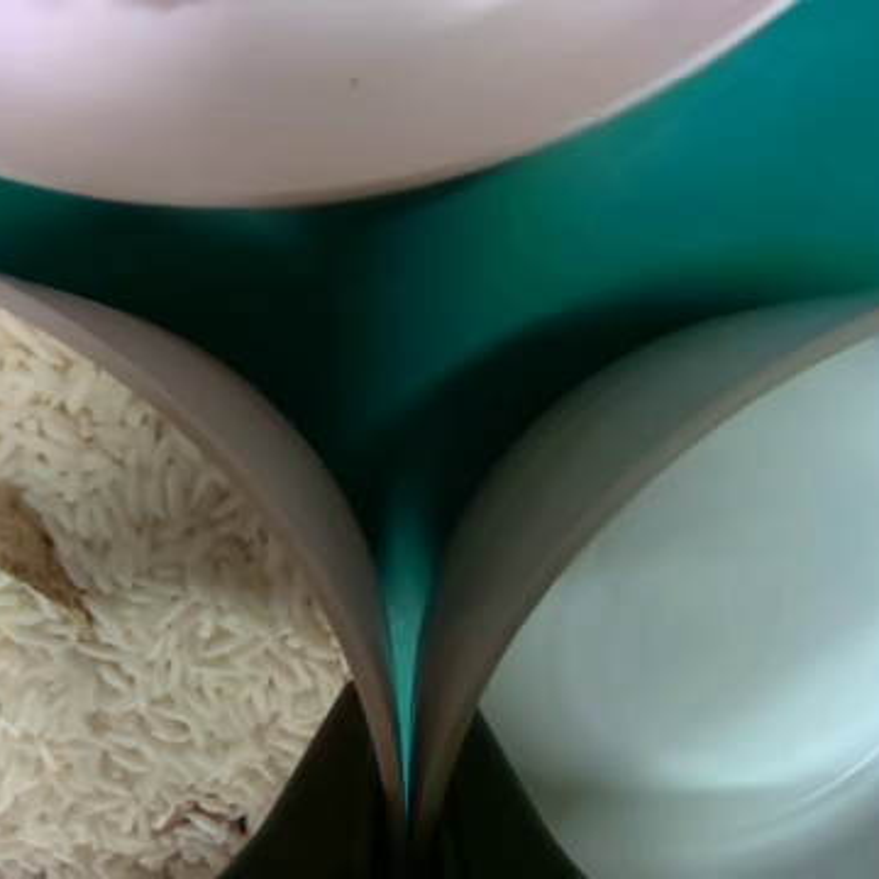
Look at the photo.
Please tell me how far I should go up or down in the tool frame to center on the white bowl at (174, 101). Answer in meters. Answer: Move 0.067 m up.
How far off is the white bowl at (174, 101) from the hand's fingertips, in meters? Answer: My estimate: 0.083 m.
